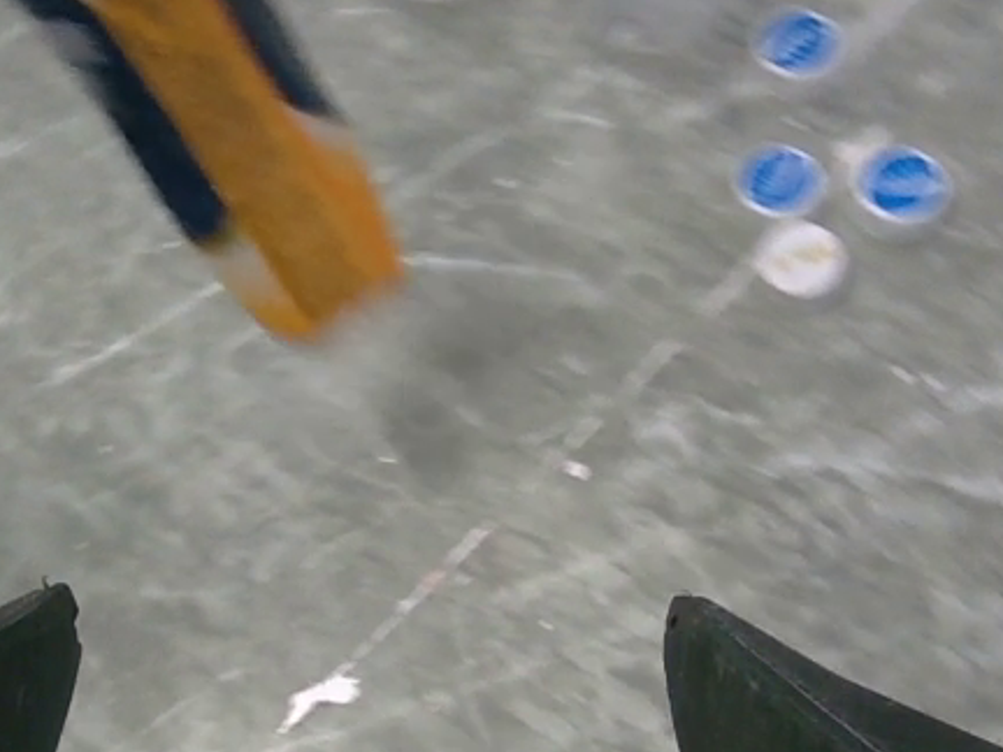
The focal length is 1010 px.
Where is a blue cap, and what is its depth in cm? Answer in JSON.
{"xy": [778, 175], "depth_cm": 39.0}
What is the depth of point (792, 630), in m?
0.36
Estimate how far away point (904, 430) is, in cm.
35.9
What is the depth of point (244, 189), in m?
0.27
